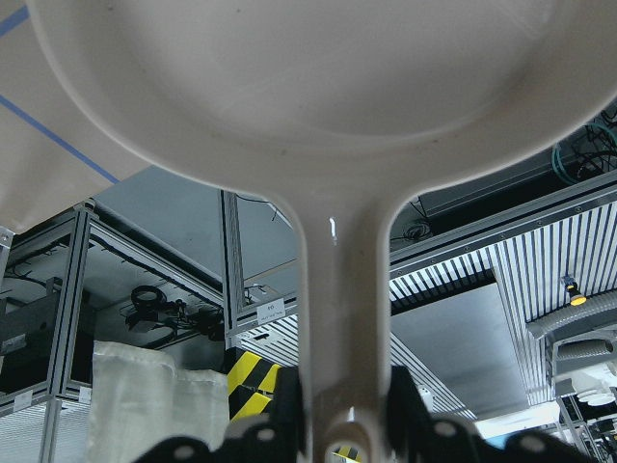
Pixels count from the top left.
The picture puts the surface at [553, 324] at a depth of 53.8 inches.
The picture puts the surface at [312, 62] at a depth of 7.7 inches.
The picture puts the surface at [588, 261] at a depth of 43.9 inches.
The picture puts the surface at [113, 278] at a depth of 83.0 inches.
